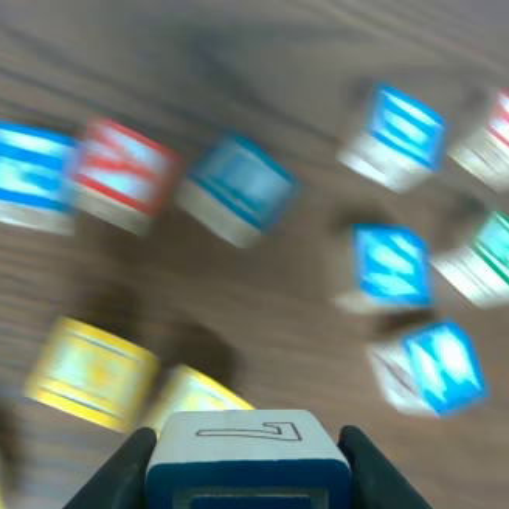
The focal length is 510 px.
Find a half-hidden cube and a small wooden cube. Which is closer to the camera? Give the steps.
Half-hidden cube: at (247, 470), depth ≈ 7.2 cm
Small wooden cube: at (393, 148), depth ≈ 23.3 cm
Compare the depths: 7.2 < 23.3
Closer: half-hidden cube
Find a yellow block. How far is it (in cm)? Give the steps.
Position in the image: (96, 370)
Edge pixels: (76, 414), (108, 333)
Span in pixels = √((108 - 76)² + (414 - 333)²) = 87 px
Physical span ≈ 3.0 cm
Depth = focal length · physical span / span in pixels = 510 · 3.0 / 87 = 17.6 cm
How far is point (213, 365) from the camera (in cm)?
22.0
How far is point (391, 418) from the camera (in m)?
0.240
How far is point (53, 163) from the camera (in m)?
0.187
